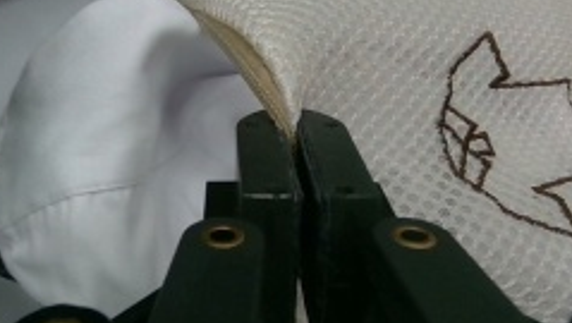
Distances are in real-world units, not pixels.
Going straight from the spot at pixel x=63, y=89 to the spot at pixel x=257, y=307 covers 8 cm.
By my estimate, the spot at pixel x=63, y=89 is 12 cm from the camera.
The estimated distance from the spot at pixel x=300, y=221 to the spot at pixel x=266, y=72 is 5 cm.
